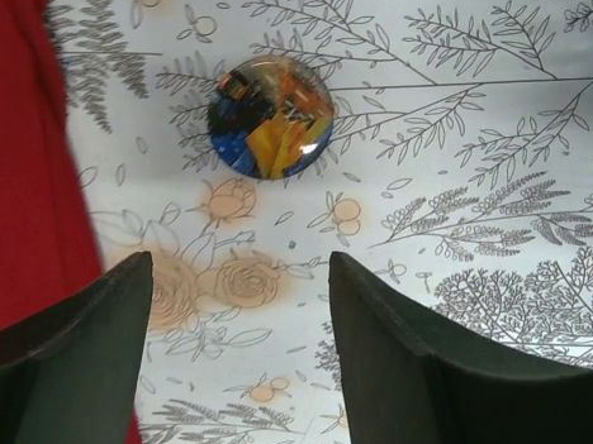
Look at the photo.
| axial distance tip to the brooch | 4.9 cm |
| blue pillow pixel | not in view |
